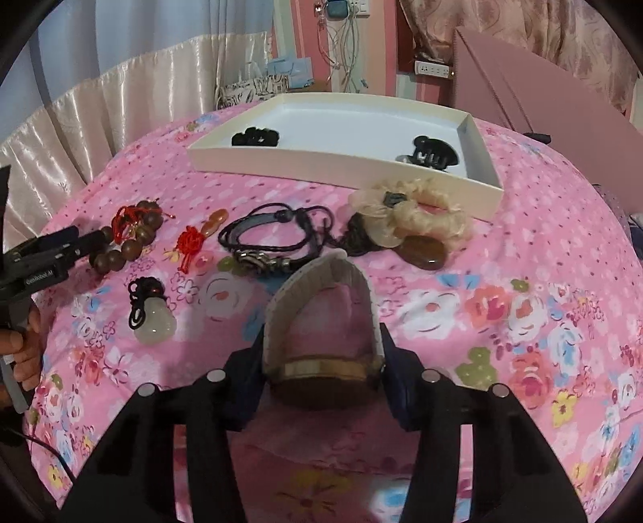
Query: What's the depth to the point at (x=486, y=164)?
(a) 7.3 inches
(b) 2.5 inches
(c) 4.3 inches
Result: a
Query: Distance between the point at (x=332, y=95) and the point at (x=187, y=260) please
(a) 59.0 inches
(b) 13.9 inches
(c) 6.8 inches
(d) 28.6 inches
Result: b
Query: Work out how far the point at (x=130, y=342) is from the camera's viewpoint.
(a) 10.9 inches
(b) 7.2 inches
(c) 4.7 inches
(d) 3.1 inches
Result: c
Query: Please tell me the depth of the point at (x=281, y=390) as seen from the camera.
(a) 6.6 inches
(b) 3.4 inches
Result: b
Query: Which one is deeper in the image, the point at (x=332, y=95) or the point at (x=331, y=361)?
(a) the point at (x=332, y=95)
(b) the point at (x=331, y=361)
Result: a
Query: Which is farther from the spot the photo was taken from, the point at (x=194, y=312) or the point at (x=187, y=260)?
(a) the point at (x=194, y=312)
(b) the point at (x=187, y=260)
Result: b
Query: In three-dimensional space, how far apart are the point at (x=130, y=342) and the point at (x=194, y=312)?
(a) 1.1 inches
(b) 2.1 inches
Result: b
Query: Please give distance of the point at (x=486, y=164) from the point at (x=281, y=390).
(a) 4.6 inches
(b) 9.7 inches
Result: b
